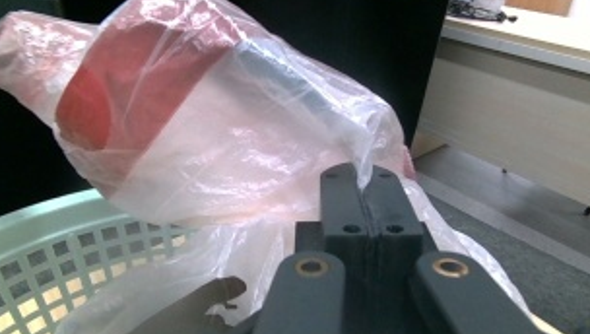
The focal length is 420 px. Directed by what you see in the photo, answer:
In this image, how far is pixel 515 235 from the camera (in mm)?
1606

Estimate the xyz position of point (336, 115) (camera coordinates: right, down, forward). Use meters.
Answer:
(0.012, -0.015, 0.122)

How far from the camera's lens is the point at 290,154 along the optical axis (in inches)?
5.18

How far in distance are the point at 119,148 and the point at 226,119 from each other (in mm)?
38

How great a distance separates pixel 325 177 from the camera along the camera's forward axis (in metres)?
0.113

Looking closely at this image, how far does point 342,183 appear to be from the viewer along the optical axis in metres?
0.106

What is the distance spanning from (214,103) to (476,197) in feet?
6.230

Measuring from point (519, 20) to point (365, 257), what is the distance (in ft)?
6.207

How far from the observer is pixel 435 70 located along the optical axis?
1683 mm

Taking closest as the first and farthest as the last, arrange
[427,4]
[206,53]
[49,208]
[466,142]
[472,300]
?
[472,300] → [206,53] → [49,208] → [427,4] → [466,142]

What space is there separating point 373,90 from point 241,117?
1411 millimetres

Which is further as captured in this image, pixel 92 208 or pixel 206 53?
pixel 92 208

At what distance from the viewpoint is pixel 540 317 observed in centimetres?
127.3

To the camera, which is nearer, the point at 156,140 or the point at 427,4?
the point at 156,140

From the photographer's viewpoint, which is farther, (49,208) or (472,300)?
(49,208)

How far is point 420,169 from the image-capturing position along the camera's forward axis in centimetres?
202.5

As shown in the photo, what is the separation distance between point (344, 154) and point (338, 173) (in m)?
0.012

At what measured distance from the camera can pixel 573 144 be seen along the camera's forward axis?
1.352m

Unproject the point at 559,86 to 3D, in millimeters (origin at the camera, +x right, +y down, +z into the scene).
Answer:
(865, -263, 1327)

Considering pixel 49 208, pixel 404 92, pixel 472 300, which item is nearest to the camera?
pixel 472 300

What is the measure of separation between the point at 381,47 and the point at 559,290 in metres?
1.020

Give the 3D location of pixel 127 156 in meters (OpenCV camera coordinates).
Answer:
(-0.055, -0.003, 0.140)

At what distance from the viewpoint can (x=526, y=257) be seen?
4.945 ft
